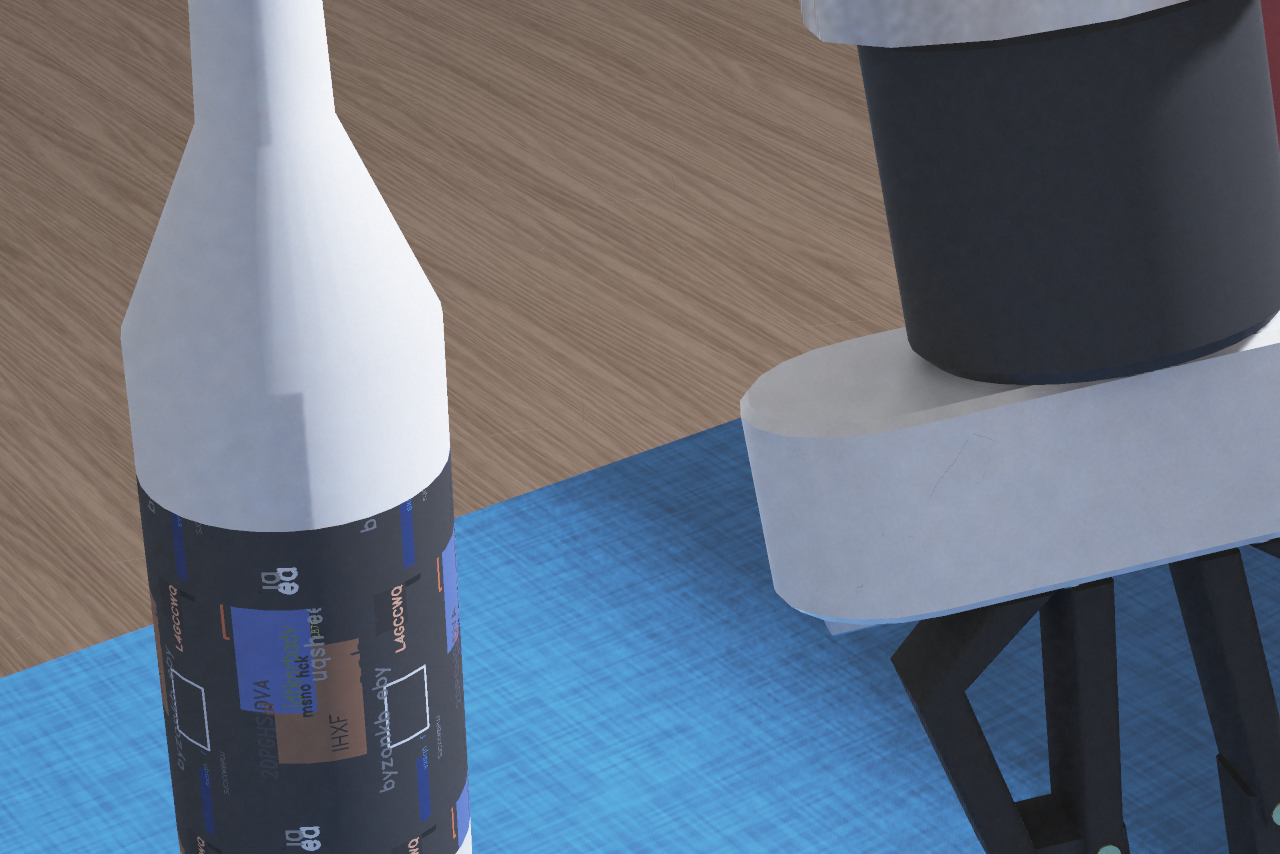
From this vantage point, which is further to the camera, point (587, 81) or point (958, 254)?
point (587, 81)

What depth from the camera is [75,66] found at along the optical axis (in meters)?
3.205

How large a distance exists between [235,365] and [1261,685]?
0.247 meters

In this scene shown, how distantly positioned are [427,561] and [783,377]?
19.4 cm

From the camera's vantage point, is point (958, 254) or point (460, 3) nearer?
point (958, 254)

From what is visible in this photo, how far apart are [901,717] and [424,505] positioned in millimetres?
230

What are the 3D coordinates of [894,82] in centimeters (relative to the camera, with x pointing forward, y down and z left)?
(45.4, -5.7, -4.2)

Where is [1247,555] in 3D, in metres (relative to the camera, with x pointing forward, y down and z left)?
(0.914, 0.043, -0.201)

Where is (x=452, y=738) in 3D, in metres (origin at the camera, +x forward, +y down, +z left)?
(0.696, 0.079, 0.047)

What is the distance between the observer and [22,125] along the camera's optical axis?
119.84 inches

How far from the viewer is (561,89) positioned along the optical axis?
3.115 m

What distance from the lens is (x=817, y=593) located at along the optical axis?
1.556ft

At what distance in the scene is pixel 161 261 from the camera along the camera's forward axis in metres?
0.632

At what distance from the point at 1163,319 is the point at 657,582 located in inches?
18.40

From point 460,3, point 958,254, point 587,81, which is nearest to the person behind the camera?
point 958,254

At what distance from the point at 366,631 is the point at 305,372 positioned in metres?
0.071

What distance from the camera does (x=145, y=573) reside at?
2192 mm

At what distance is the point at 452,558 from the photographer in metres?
0.680

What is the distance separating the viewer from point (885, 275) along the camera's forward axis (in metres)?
2.664

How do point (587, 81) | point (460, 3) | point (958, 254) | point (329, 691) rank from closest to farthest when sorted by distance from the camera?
point (958, 254), point (329, 691), point (587, 81), point (460, 3)

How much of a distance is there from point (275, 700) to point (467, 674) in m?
0.201

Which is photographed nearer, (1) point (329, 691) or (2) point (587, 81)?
(1) point (329, 691)

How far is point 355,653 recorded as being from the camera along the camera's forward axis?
25.91 inches
